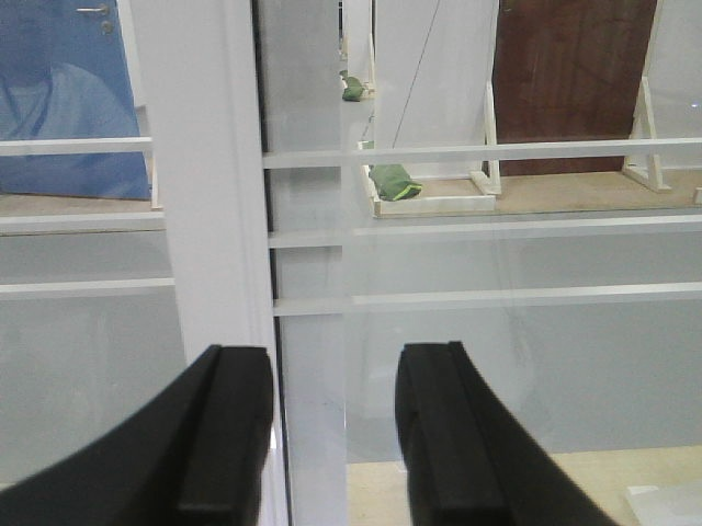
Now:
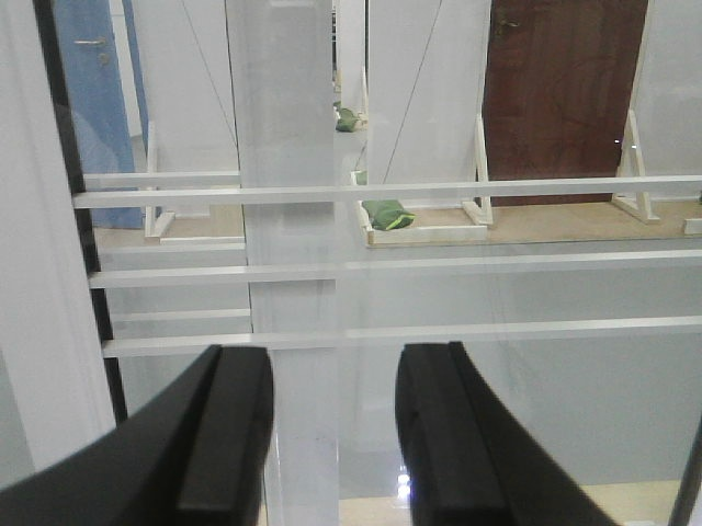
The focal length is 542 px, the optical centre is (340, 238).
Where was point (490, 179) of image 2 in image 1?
[499, 143]
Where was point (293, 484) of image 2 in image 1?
[301, 448]
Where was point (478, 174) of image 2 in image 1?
[487, 140]
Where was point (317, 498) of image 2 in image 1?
[325, 461]
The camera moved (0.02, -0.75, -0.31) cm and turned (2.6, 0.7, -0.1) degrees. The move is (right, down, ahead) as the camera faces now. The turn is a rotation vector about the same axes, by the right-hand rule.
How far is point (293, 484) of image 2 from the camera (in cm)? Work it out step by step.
Same point in image 1: (301, 448)
Lens distortion: small
Without the rotation = (301, 448) rotated by (-2.6, -0.7, 0.1) degrees = (293, 477)
Parallax in y = 477 − 484 = -7 px, too small to triangulate
Depth by eye ≈ 50.8 cm
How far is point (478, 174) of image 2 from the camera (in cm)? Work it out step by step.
Same point in image 1: (487, 140)
Lens distortion: small
Without the rotation = (487, 140) rotated by (-2.6, -0.7, 0.1) degrees = (479, 166)
Parallax in y = 166 − 174 = -8 px, too small to triangulate
Depth by eye ≈ 46.0 cm
